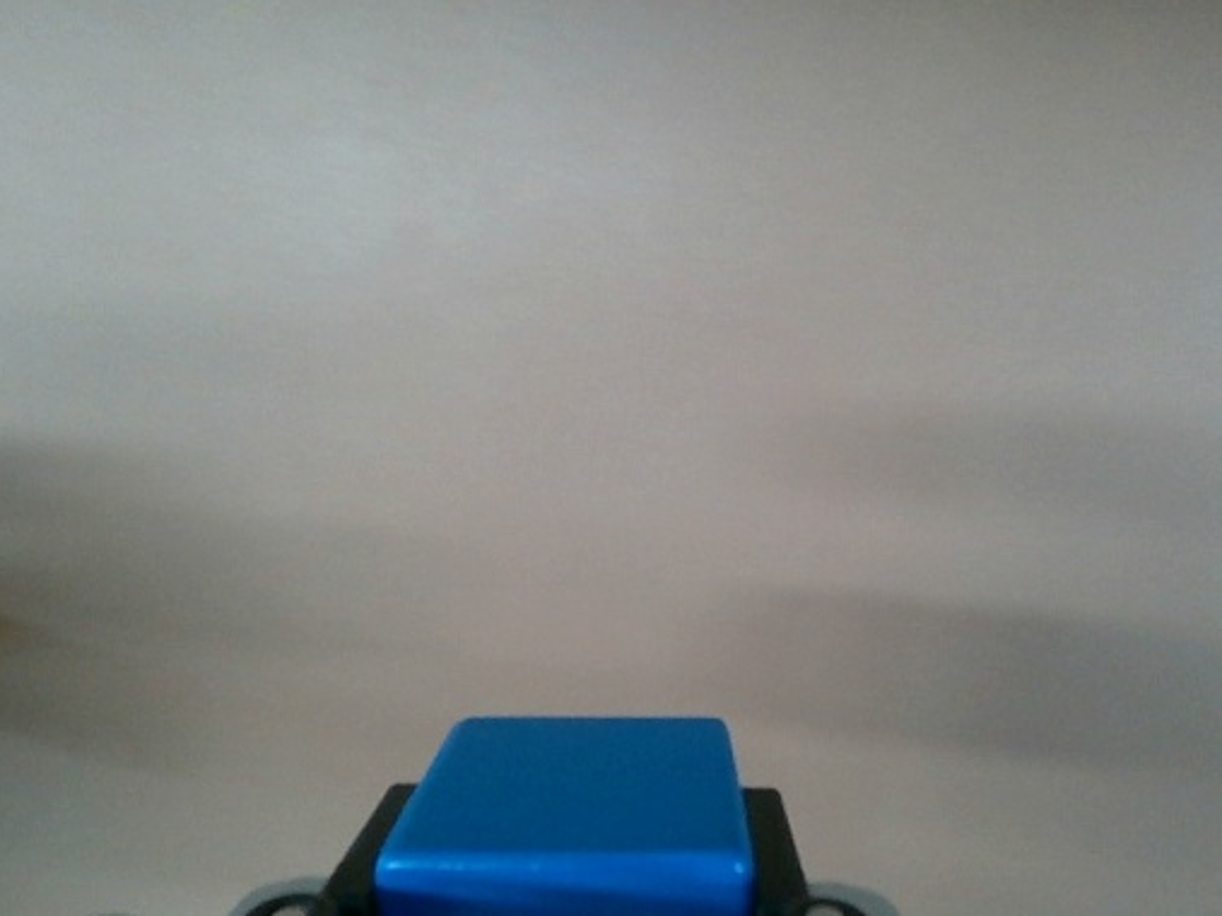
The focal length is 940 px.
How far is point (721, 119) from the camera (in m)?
0.33
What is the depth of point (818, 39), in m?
0.32
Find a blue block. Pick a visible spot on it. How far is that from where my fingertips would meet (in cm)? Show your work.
Where the fingertips would meet: pixel (590, 839), depth ≈ 16.4 cm
Blue block: pixel (567, 856), depth ≈ 11.9 cm
Ahead = object depth − fingertip depth = 11.9 − 16.4 = -4.5 cm
Right of the fingertips ≈ 0.0 cm
Down from the fingertips ≈ -1.4 cm
Straight-line distance = √(ahead² + right² + down²) = √((-4.5)² + 0.0² + (-1.4)²) = 4.7 cm
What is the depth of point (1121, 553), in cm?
34.4
